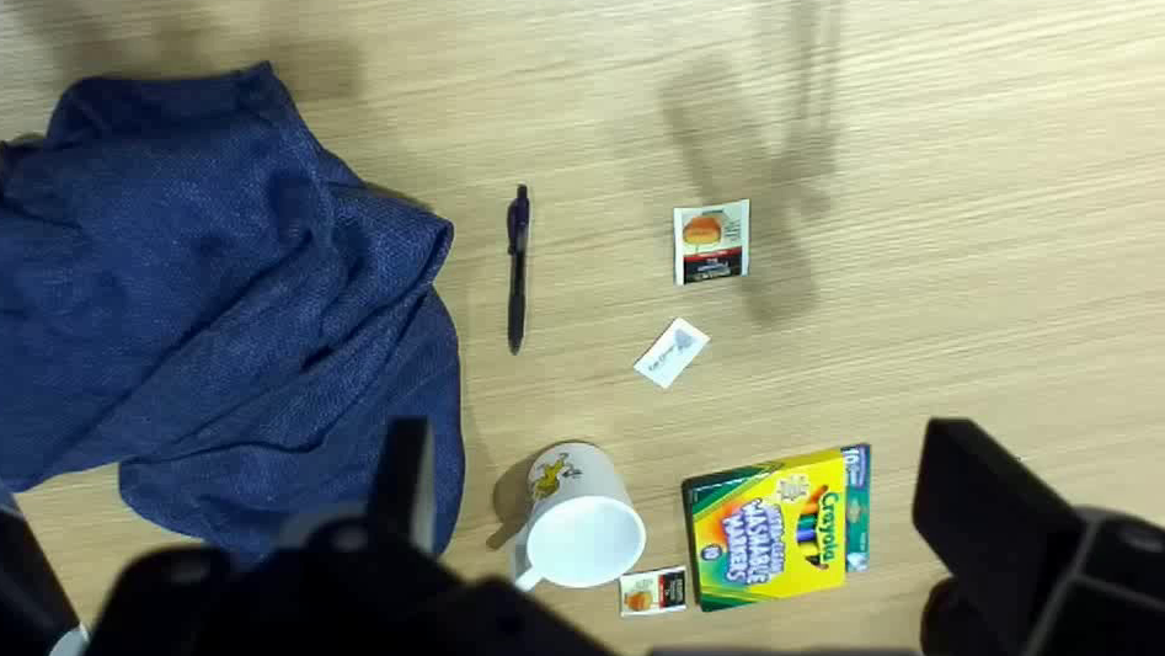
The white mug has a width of 9.1 cm.
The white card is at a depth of 75.2 cm.
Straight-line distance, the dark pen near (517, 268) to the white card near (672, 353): 15.8 cm.
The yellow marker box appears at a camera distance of 86.8 cm.
